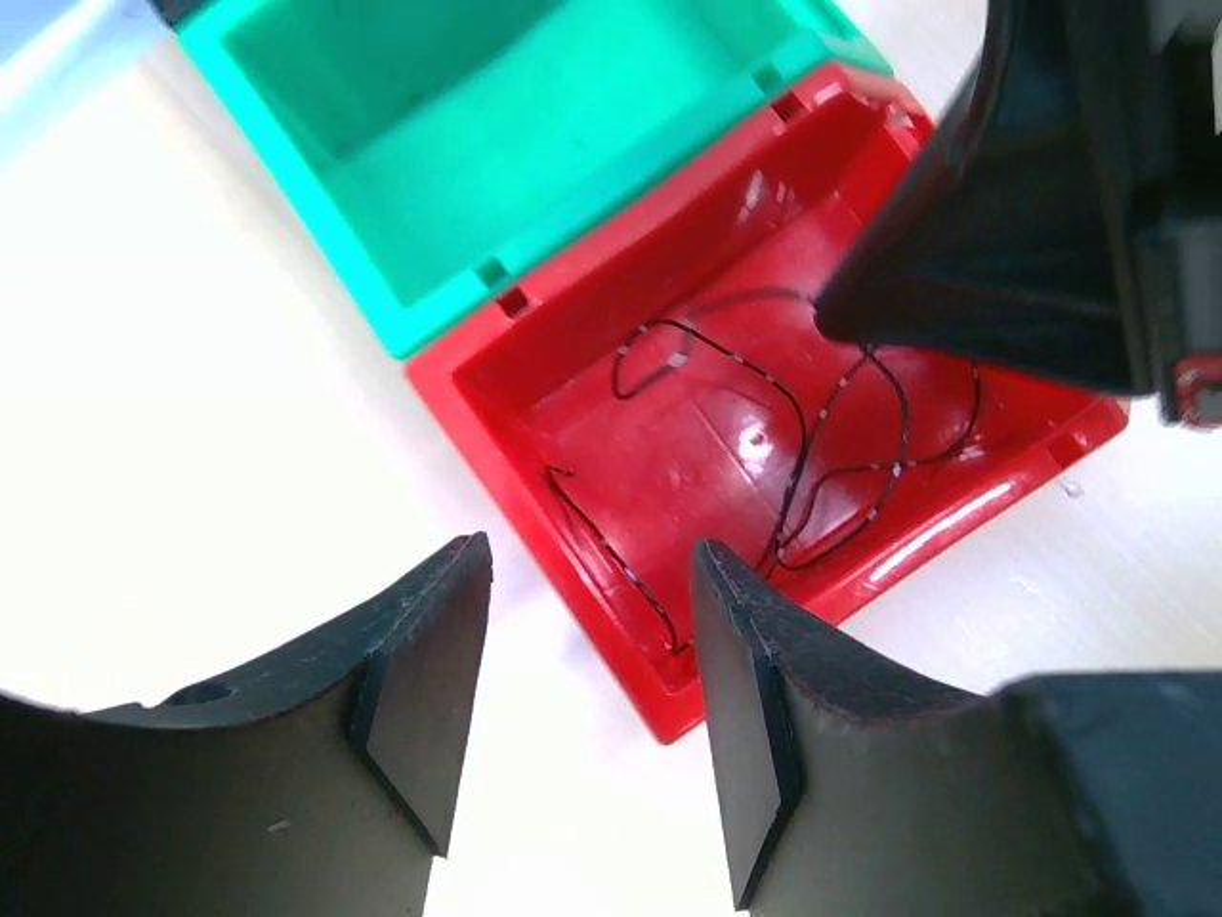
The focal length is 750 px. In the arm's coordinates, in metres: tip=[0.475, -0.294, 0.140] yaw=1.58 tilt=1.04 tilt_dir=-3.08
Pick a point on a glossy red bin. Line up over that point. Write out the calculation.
Glossy red bin: pixel (684, 463)
Spot straight below the gripper: (629, 563)
Gap right in the image ≈ 0.019 m
Gap up in the image ≈ 0.035 m
Image right, in the arm's axes = (cos(yaw), sin(yaw)) = (cos(1.58), sin(1.58)) = (-0.009, 1.000)
Image up, in the arm's axes = (-sin(yaw), cos(yaw)) = (-1.000, -0.009)
Move = gap right × image right + gap up × image up = 0.019 × (-0.009, 1.000) + 0.035 × (-1.000, -0.009) = (-0.035, 0.019) m
Target = tip + move = (0.475, -0.294) + (-0.035, 0.019) = (0.440, -0.275) m
Length of the move = √((-0.035)² + 0.019²) = 0.040 m
Lined up to begin with (within 0.02 m)? 0.040 ≥ 0.02, so no
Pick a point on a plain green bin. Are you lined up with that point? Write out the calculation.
Plain green bin: pixel (447, 142)
Spot straight below the gripper: (629, 563)
Gap right in the image ≈ -0.067 m
Gap up in the image ≈ 0.157 m
Image right, in the arm's axes = (cos(yaw), sin(yaw)) = (cos(1.58), sin(1.58)) = (-0.009, 1.000)
Image up, in the arm's axes = (-sin(yaw), cos(yaw)) = (-1.000, -0.009)
Move = gap right × image right + gap up × image up = -0.067 × (-0.009, 1.000) + 0.157 × (-1.000, -0.009) = (-0.156, -0.068) m
Target = tip + move = (0.475, -0.294) + (-0.156, -0.068) = (0.319, -0.362) m
Length of the move = √((-0.156)² + (-0.068)²) = 0.170 m
Lined up (within 0.02 m)? 0.170 ≥ 0.02, so no
